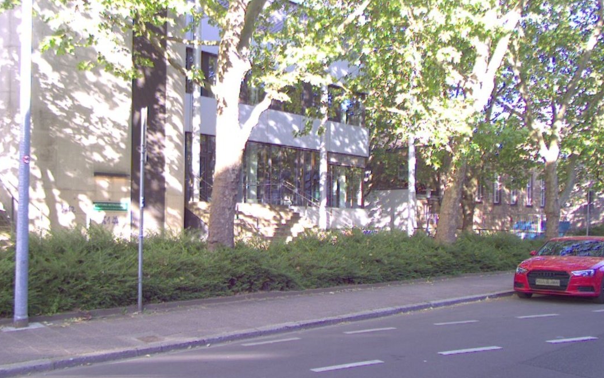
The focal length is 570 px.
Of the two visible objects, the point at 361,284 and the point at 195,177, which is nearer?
the point at 361,284

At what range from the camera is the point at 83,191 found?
54.9 ft

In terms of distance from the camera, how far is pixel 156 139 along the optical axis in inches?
740

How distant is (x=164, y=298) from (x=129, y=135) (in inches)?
382

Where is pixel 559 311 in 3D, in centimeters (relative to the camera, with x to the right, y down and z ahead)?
(472, 219, 1128)

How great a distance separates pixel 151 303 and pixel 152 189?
990 centimetres

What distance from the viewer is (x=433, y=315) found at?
1059 cm

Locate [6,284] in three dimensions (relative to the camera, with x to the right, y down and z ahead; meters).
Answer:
(-4.37, 1.35, 7.86)

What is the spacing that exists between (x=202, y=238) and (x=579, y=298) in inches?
331

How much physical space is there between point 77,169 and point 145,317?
958 centimetres

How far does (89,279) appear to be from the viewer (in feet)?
28.7

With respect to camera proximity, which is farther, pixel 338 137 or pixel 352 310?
pixel 338 137

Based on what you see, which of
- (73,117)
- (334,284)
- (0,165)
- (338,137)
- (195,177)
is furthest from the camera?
(338,137)

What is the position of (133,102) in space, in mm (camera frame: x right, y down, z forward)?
(-5513, -2726, 18222)

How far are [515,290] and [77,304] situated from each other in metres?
10.8

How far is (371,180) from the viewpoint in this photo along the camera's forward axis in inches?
1792

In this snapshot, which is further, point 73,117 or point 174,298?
point 73,117

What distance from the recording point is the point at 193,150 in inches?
831

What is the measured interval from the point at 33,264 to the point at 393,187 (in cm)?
3838

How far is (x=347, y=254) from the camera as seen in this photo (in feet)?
45.3

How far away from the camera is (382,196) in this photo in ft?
151

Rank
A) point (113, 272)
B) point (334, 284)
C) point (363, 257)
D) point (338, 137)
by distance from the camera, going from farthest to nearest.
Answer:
point (338, 137)
point (363, 257)
point (334, 284)
point (113, 272)

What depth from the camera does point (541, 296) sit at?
45.0ft
